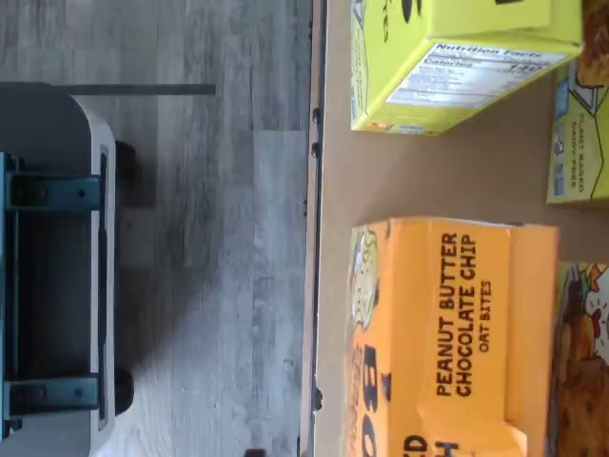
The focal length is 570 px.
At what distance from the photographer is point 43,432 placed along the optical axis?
70.9 cm

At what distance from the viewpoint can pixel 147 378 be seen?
1.036 metres

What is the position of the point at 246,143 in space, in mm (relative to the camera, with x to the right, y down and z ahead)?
(-120, -174, 1043)

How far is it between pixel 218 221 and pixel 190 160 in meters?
0.121

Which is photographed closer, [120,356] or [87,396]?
[87,396]

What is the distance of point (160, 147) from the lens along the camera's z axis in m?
1.044

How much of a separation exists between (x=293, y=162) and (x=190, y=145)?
0.621 ft

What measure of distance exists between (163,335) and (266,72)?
20.13 inches

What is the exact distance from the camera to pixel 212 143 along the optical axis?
1044 millimetres

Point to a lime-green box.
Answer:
(458, 56)

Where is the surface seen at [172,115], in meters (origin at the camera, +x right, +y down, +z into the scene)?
(-0.253, -0.223, 1.042)

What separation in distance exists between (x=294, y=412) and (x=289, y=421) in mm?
18

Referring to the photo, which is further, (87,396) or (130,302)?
(130,302)

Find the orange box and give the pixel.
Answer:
(446, 338)

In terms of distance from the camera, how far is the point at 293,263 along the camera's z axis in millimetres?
1039

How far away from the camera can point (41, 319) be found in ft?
2.406

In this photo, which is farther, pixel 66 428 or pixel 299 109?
pixel 299 109

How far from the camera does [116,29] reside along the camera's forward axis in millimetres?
1050

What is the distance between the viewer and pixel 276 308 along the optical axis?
1.038m
